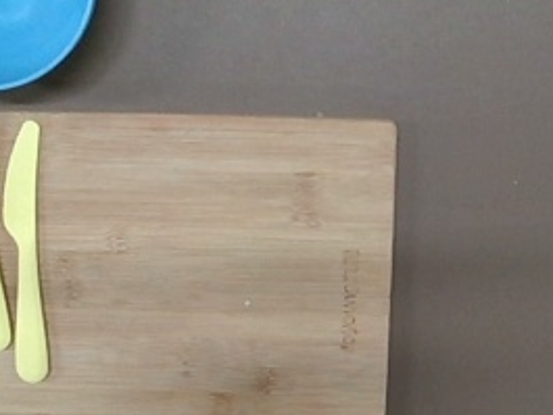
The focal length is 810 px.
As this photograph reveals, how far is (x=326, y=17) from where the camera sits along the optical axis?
51.6 centimetres

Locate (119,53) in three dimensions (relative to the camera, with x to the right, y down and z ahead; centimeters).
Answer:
(-10.1, -10.0, 52.5)

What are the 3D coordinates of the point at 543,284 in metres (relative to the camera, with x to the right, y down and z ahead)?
(0.178, 0.052, 0.534)

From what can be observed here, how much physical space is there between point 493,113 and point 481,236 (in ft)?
0.266

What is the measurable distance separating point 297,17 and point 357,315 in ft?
0.645

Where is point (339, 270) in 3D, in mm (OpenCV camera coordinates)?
(41, 41, 524)

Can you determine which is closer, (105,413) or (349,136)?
(349,136)

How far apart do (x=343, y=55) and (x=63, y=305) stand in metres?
0.246

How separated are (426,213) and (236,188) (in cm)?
12.5

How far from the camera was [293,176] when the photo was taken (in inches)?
20.39

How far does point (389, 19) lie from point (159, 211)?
0.192 meters

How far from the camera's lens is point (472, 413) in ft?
1.800

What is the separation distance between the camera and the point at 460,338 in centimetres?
54.1

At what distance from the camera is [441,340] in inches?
21.35

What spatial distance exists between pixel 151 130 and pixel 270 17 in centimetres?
10.5

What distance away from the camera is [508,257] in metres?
0.532

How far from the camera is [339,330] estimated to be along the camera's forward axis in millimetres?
530

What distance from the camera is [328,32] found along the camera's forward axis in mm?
517

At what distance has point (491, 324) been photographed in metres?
0.539
